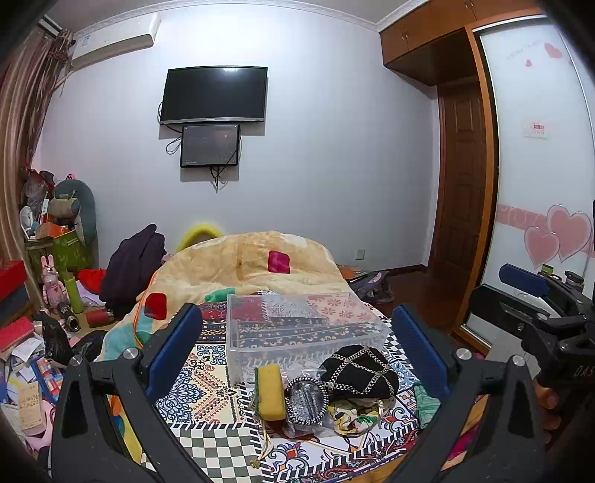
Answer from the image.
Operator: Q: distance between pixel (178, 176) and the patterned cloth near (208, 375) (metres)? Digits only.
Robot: 1.43
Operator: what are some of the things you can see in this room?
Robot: a wall tv, air conditioner, curtain, plastic box, blanket, door
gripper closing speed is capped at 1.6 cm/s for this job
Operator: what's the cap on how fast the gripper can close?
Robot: the gripper's closing speed is capped at 1.6 cm/s.
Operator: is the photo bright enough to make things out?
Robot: yes, the room is well lit and most things are easy to make out.
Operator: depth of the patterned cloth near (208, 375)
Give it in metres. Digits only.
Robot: 0.28
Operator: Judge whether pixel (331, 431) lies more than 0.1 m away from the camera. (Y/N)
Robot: Y
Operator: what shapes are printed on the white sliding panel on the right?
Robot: it has pink hearts on it.
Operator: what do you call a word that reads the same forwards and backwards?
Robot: it's called a palindrome.
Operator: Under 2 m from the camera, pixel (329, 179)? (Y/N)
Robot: Y
